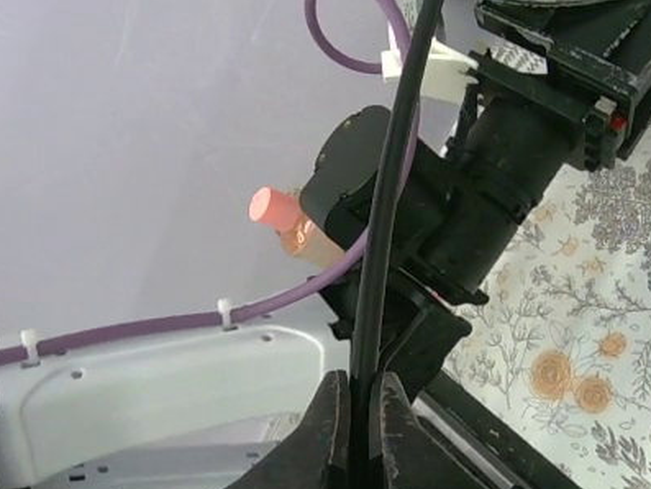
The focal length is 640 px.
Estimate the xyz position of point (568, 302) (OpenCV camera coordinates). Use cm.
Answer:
(19.3, 4.6, 49.7)

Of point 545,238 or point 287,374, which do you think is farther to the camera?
point 545,238

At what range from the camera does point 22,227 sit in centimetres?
59.8

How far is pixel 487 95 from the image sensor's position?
36.9 cm

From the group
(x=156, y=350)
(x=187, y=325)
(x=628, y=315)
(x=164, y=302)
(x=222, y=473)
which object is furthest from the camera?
(x=164, y=302)

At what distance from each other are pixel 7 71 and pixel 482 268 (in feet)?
1.408

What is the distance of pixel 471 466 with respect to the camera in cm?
52.2

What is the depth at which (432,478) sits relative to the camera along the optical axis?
0.081 m

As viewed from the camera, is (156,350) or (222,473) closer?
(156,350)

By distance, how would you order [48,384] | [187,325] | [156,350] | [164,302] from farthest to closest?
1. [164,302]
2. [187,325]
3. [156,350]
4. [48,384]

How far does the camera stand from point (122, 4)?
0.573 meters

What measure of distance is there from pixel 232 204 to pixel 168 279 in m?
0.102

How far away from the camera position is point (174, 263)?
0.670 meters

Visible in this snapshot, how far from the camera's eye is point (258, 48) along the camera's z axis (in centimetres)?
63.2

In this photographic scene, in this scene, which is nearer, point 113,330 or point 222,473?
point 113,330

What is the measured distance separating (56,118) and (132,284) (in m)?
0.171

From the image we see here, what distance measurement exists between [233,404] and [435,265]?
130mm

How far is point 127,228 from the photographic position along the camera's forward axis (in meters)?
0.639

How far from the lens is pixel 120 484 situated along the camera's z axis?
1.116 feet

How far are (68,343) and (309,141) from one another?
1.356ft

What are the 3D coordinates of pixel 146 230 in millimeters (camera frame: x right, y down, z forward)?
(-175, -12, 647)

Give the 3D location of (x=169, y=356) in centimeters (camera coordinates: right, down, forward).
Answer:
(-7.5, 5.4, 31.0)

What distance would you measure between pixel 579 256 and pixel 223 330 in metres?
0.309
